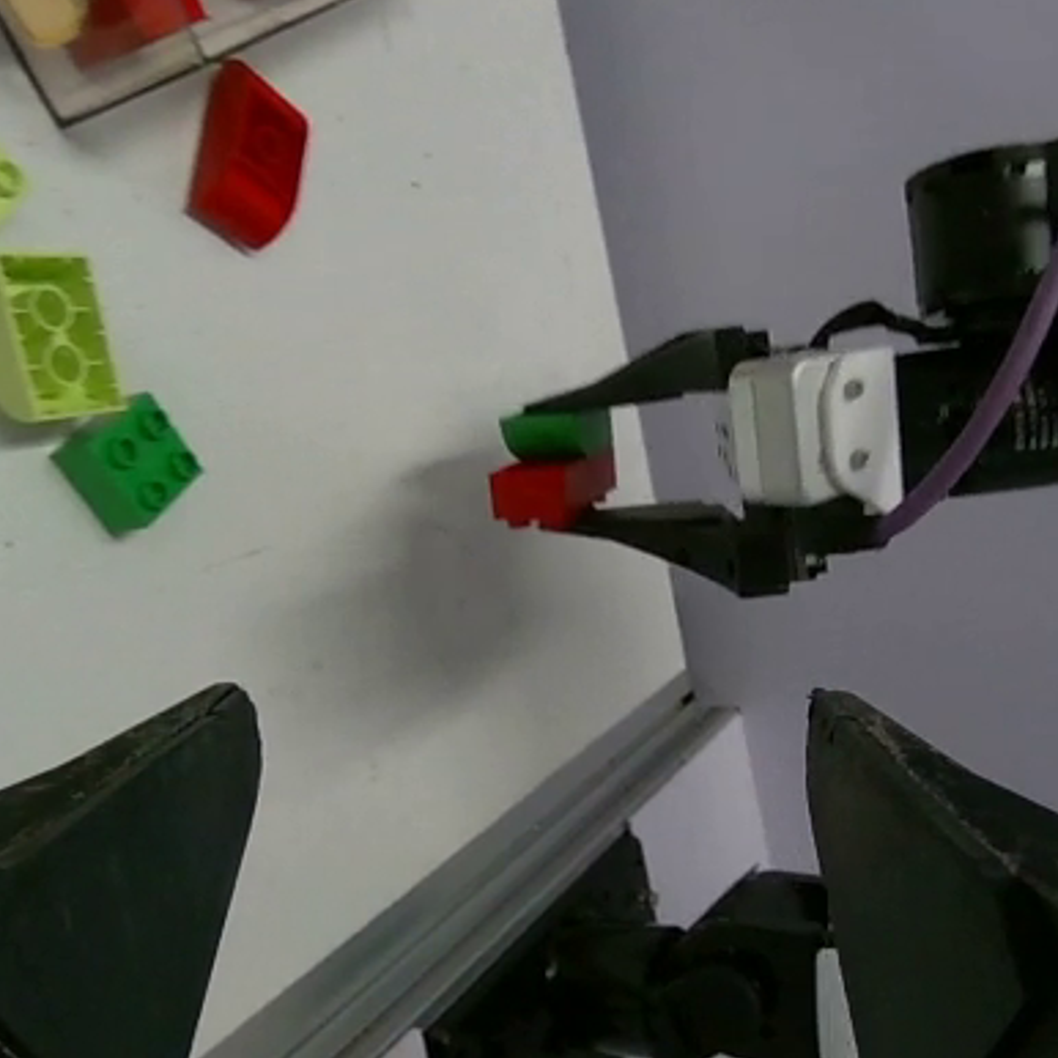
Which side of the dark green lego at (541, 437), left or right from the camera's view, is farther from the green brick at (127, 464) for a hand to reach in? Right.
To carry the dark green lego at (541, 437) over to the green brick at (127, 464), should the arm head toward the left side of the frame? Yes.
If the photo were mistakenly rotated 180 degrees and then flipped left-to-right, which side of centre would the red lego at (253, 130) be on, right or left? Left.
